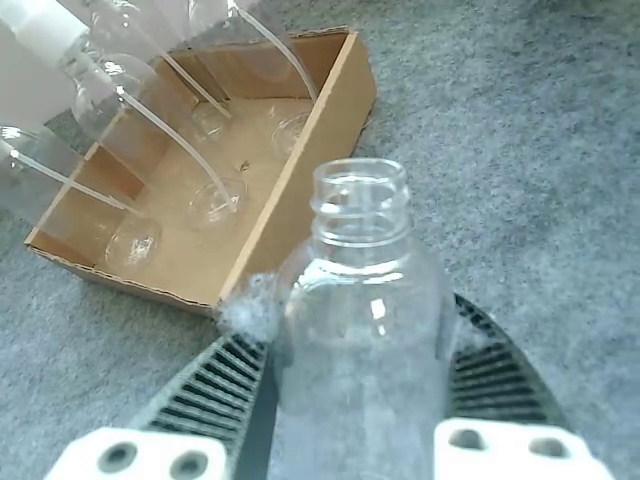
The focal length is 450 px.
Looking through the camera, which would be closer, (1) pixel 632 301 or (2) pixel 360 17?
(1) pixel 632 301

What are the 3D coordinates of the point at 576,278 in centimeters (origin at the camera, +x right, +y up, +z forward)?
(9.2, -1.4, 16.2)

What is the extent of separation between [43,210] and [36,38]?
91 millimetres

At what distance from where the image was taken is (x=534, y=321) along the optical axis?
0.16 meters

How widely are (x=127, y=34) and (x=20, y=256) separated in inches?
7.39

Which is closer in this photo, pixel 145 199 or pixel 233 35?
pixel 233 35

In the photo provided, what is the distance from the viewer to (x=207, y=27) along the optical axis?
7.61 inches

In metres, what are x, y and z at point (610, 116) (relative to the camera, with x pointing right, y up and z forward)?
(0.122, 0.051, 0.189)

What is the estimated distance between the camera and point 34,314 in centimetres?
28.2

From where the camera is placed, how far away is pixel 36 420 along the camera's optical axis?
234 millimetres

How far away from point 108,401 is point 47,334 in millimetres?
77

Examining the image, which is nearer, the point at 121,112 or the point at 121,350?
the point at 121,112

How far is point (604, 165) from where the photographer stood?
18.0cm

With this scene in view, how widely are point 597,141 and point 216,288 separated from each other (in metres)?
0.18

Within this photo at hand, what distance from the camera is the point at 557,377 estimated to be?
0.488ft

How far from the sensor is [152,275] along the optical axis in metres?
0.25

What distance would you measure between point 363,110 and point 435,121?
0.128 feet

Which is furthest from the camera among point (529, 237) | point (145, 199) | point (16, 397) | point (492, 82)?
point (145, 199)

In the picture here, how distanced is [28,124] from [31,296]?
0.428 ft

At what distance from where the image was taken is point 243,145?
27.9 centimetres

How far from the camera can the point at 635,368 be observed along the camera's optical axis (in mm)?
141

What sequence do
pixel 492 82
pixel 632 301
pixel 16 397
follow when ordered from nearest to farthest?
pixel 632 301 < pixel 492 82 < pixel 16 397

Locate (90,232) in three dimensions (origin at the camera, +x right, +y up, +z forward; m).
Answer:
(-0.130, 0.003, 0.257)
